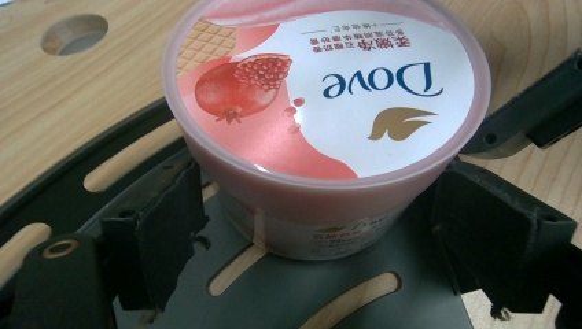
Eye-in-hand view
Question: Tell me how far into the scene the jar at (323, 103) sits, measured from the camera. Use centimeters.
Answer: 6.9 centimeters, roughly.

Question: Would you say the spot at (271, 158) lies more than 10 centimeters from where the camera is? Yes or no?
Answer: No.

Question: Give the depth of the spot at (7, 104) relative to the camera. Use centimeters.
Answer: The camera is 19.0 centimeters from the spot at (7, 104).

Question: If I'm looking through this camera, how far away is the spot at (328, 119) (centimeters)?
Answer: The depth is 6.7 centimeters.

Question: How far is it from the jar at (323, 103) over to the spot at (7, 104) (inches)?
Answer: Approximately 8.9 inches.

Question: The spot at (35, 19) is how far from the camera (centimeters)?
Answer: It's about 23.7 centimeters away.

